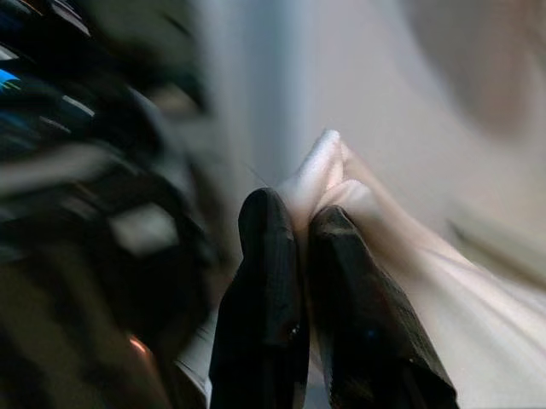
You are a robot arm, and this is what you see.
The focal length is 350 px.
How far is the spot at pixel (331,235) to the spot at pixel (350,392)?
1) 4 mm
2) 30 mm
3) 15 mm
4) 8 mm
Answer:
2)
Depth of the spot at pixel (331,235) from the viewer?
1) 728 mm
2) 339 mm
3) 74 mm
4) 158 mm
Answer:
3)
What distance separates the spot at pixel (350,392) from the camera?
1) 62 mm
2) 191 mm
3) 109 mm
4) 35 mm
Answer:
1)
How far back from the lens is the spot at pixel (292,239)?
1) 34 mm
2) 49 mm
3) 71 mm
Answer:
3)
